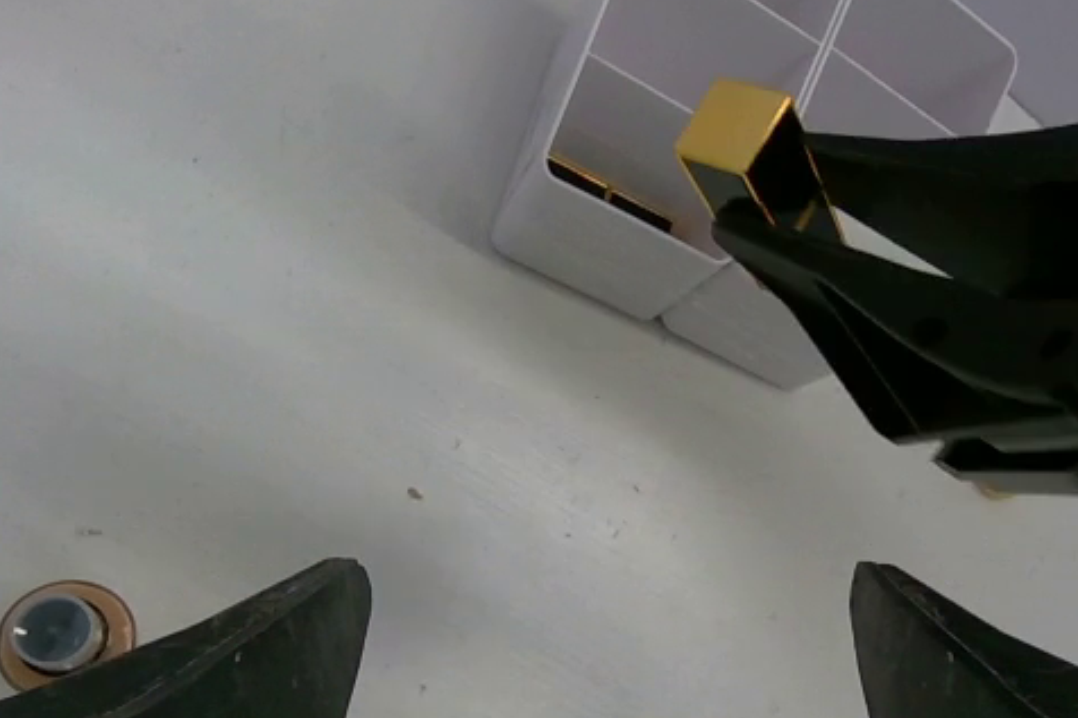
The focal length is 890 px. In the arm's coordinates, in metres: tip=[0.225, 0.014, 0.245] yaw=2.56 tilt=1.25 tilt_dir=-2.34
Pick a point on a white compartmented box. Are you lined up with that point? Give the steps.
White compartmented box: at (823, 16)
Spot straight below the gripper: (328, 685)
Offset right in the picture ≈ 0.155 m
Offset up in the picture ≈ 0.290 m
Picture right, in the arm's axes = (cos(yaw), sin(yaw)) = (cos(2.56), sin(2.56)) = (-0.836, 0.549)
Picture up, in the arm's axes = (-sin(yaw), cos(yaw)) = (-0.549, -0.836)
Move = offset right × picture right + offset up × picture up = 0.155 × (-0.836, 0.549) + 0.290 × (-0.549, -0.836) = (-0.289, -0.157) m
New position = tip + move = (0.225, 0.014) + (-0.289, -0.157) = (-0.064, -0.143) m
Length of the move = √((-0.289)² + (-0.157)²) = 0.329 m
Lined up (within 0.02 m)? 0.329 ≥ 0.02, so no
